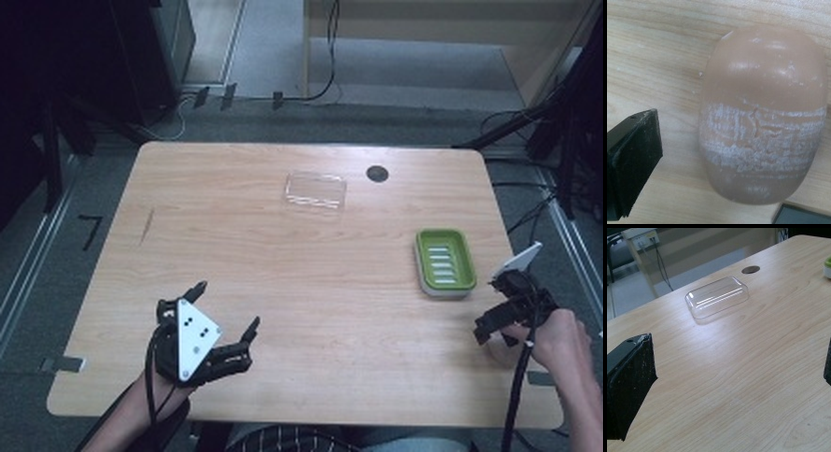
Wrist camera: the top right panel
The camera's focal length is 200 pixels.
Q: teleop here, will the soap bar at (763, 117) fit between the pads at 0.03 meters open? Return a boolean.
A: false
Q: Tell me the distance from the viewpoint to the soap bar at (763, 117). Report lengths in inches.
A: Its depth is about 3.1 inches.
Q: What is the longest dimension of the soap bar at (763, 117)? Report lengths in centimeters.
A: It measures roughly 7.5 centimeters.
